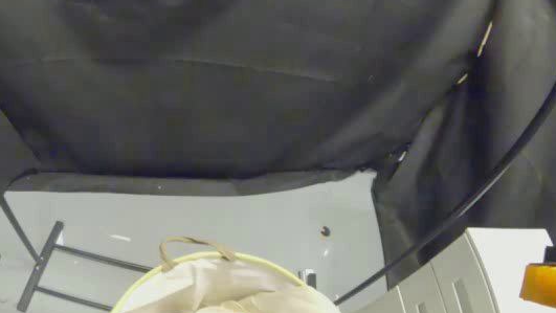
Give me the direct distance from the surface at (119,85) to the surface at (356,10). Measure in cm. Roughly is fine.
62 cm

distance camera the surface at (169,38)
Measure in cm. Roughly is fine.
68 cm

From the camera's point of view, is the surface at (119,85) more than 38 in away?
No

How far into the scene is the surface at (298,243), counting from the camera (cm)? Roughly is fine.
99 cm

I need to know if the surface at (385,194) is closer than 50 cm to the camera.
No

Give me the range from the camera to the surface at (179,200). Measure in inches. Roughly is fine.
37 in

